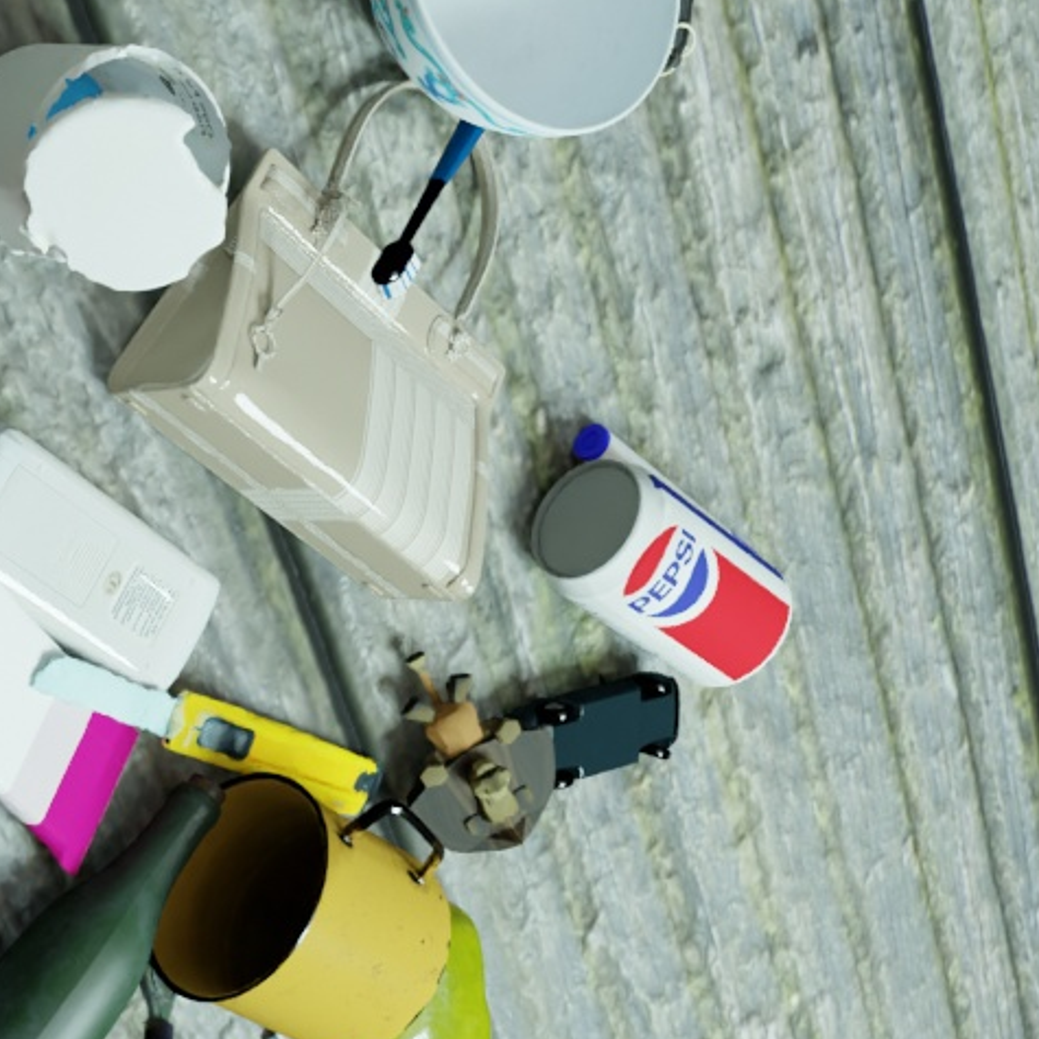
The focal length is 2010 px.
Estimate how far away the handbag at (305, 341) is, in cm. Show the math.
Edges: (489, 156), (242, 496)
Real span across the view ≈ 17.8 cm
Span in pixels = √((489 - 242)² + (496 - 156)²) = 420 px
Distance = focal length · real span / span in pixels = 2010 · 17.8 / 420 = 85.2 cm
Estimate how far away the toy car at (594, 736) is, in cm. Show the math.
Edges: (519, 725), (678, 685)
Real span across the view ≈ 8.1 cm
Span in pixels = √((678 - 519)² + (725 - 685)²) = 164 px
Distance = focal length · real span / span in pixels = 2010 · 8.1 / 164 = 99.3 cm
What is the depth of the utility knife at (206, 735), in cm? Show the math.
Edges: (38, 665), (371, 792)
Real span across the view ≈ 15.1 cm
Span in pixels = √((371 - 38)² + (792 - 665)²) = 356 px
Distance = focal length · real span / span in pixels = 2010 · 15.1 / 356 = 85.3 cm
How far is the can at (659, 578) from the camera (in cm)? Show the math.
Edges: (548, 488), (765, 666)
Real span across the view ≈ 13.6 cm
Span in pixels = √((765 - 548)² + (666 - 488)²) = 281 px
Distance = focal length · real span / span in pixels = 2010 · 13.6 / 281 = 97.3 cm
